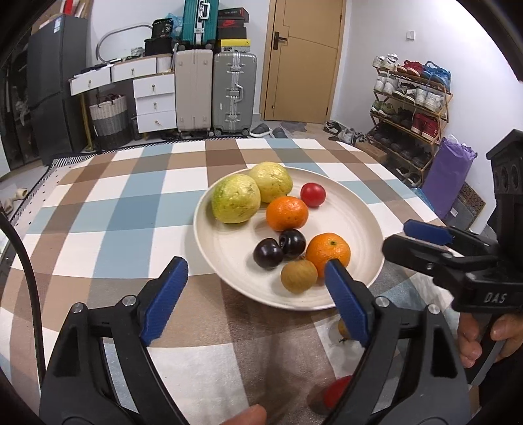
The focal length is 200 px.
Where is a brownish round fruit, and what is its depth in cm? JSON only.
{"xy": [298, 275], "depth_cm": 14.2}
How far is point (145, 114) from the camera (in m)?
1.349
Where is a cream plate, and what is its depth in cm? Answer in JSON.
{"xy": [226, 247], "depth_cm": 18.8}
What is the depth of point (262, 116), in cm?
213.0
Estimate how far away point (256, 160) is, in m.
0.343
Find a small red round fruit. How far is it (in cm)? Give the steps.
Location: (313, 194)
Edges: (304, 185), (321, 204)
Size in pixels = sqrt((321 - 304)**2 + (204 - 185)**2) = 25 px
Physical size ~ 3.1 cm
Distance = focal length * physical size / size in pixels = 200 * 3.1 / 25 = 24.8 cm
